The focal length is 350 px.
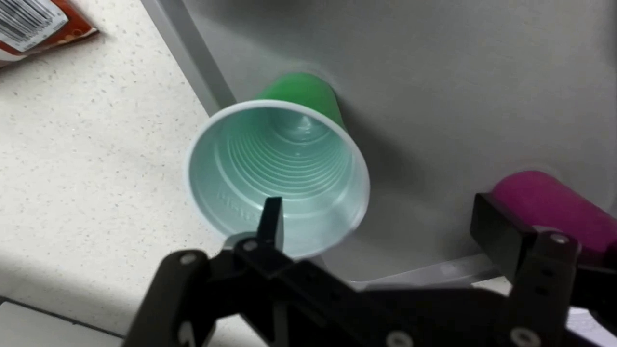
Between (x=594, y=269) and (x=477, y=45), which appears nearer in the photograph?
(x=594, y=269)

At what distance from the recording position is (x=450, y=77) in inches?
9.97

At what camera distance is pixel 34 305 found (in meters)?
0.407

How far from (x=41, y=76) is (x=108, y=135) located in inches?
2.47

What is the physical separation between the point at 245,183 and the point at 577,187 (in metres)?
0.270

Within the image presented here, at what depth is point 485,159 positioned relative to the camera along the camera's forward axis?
0.929 feet

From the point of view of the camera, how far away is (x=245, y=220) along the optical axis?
7.49 inches

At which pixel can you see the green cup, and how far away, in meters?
(280, 163), 0.241 meters

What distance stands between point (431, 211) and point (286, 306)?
244 millimetres

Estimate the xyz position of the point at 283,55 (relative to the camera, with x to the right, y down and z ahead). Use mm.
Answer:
(-20, -85, 253)

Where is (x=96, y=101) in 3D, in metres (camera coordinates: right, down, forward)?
(-0.171, -0.057, 0.281)

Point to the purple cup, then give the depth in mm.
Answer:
(549,202), 245 mm

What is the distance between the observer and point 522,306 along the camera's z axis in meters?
0.080

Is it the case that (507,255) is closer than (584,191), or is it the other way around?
(507,255)

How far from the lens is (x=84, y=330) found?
1.355 ft

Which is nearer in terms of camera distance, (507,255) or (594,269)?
(594,269)

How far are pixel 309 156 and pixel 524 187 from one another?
166 mm

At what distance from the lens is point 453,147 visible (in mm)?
279

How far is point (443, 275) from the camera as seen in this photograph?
34.6 cm
